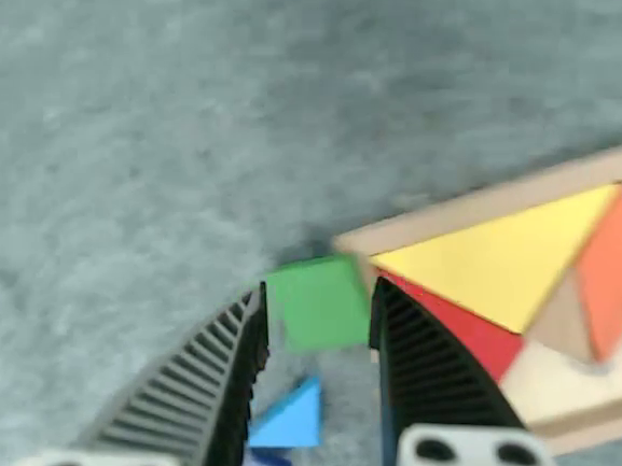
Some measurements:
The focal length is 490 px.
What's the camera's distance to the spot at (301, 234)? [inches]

7.2 inches.

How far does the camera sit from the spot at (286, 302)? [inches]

7.1 inches.

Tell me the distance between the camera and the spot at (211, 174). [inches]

6.8 inches.

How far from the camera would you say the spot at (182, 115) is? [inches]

6.5 inches.

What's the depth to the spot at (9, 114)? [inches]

6.6 inches.

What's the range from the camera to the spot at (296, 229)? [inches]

7.2 inches.

